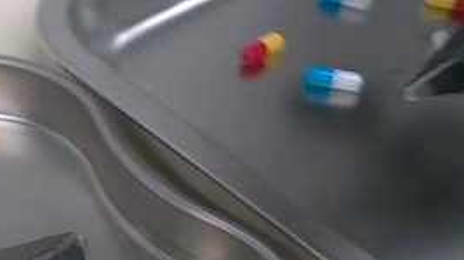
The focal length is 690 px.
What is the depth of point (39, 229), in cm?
20.3
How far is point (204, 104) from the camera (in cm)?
24.9
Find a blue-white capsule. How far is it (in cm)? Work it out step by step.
Position in the image: (331, 84)
Edges: (302, 81), (360, 94)
Span in pixels = sqrt((360 - 302)**2 + (94 - 81)**2) = 59 px
Physical span ~ 2.3 cm
Depth = focal length * physical span / span in pixels = 690 * 2.3 / 59 = 26.9 cm
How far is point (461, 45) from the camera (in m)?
0.203
